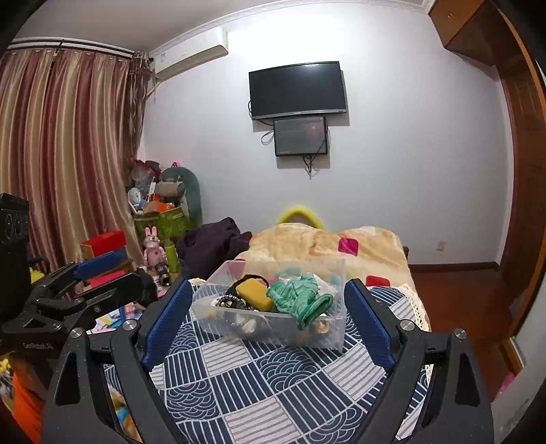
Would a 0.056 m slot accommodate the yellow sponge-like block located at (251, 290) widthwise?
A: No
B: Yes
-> B: Yes
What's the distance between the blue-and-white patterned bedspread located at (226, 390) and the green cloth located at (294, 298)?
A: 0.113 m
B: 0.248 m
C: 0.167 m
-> C: 0.167 m
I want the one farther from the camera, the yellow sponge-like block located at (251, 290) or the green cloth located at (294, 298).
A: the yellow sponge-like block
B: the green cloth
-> A: the yellow sponge-like block
